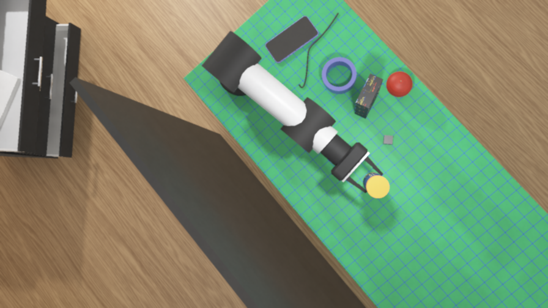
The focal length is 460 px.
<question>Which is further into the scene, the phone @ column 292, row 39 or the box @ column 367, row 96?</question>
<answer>the phone</answer>
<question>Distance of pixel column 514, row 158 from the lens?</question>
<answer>~2.06 m</answer>
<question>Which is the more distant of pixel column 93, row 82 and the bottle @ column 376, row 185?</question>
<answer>pixel column 93, row 82</answer>
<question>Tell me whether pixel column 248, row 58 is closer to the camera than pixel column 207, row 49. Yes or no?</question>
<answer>yes</answer>
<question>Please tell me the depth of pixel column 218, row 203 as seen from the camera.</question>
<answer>~1.31 m</answer>
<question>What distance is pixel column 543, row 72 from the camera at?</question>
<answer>~2.07 m</answer>
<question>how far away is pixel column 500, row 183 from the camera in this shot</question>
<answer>~1.28 m</answer>
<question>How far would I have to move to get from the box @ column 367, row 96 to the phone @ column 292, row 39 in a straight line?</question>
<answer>~0.36 m</answer>
